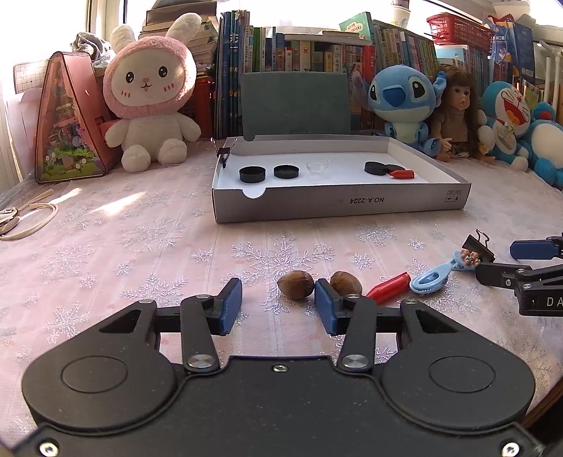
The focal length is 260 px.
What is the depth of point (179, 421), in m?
0.038
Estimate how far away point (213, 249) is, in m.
0.211
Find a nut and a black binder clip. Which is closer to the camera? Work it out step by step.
Nut: at (296, 284), depth ~ 16.0 cm
Black binder clip: at (474, 245), depth ~ 18.0 cm
Compare the depths: 16.0 < 18.0
Answer: nut
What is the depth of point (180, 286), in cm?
17.2
